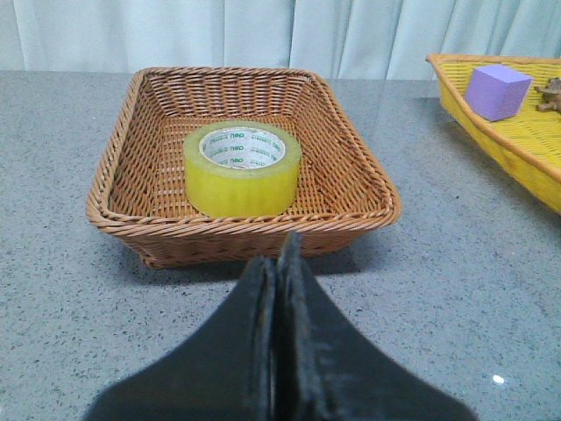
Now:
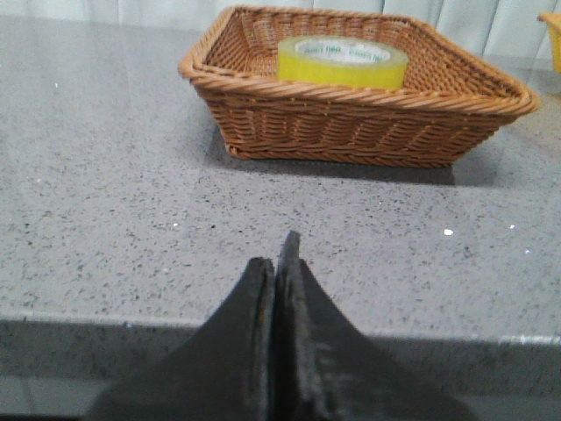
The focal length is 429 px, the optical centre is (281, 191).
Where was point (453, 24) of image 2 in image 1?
[357, 54]
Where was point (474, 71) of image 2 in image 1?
[357, 159]
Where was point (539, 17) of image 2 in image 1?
[426, 58]
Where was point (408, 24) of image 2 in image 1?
[309, 80]
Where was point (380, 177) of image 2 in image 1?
hidden
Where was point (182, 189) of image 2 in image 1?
[101, 320]
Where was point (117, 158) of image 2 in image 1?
[36, 287]
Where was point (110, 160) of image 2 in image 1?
[29, 290]
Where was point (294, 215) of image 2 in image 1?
hidden
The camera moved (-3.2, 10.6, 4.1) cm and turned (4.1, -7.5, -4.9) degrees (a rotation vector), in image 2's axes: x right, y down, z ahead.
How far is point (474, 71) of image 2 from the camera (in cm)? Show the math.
Same point in image 1: (357, 159)
Lens distortion: small
Without the rotation = (357, 159) rotated by (-4.1, 7.5, 4.9) degrees = (418, 198)
Shift in y = 198 - 71 = 127 px
Pixels from centre = 198 - 191 = 7 px
Depth = (focal length * move down - pixels from centre * move ahead) / shift = (429 * 10.6 - 7 * 4.1) / 127 = (4547.4 - 28.7) / 127 = 4518.7 / 127 = 35.6 cm
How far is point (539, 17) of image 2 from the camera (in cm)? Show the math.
Same point in image 1: (426, 58)
Lens distortion: small
Without the rotation = (426, 58) rotated by (-4.1, 7.5, 4.9) degrees = (499, 100)
Shift in y = 100 - 17 = 83 px
Pixels from centre = 100 - 191 = -91 px
Depth = (focal length * move down - pixels from centre * move ahead) / shift = (429 * 10.6 - (-91) * 4.1) / 83 = (4547.4 - (-373.1)) / 83 = 4920.5 / 83 = 59.3 cm
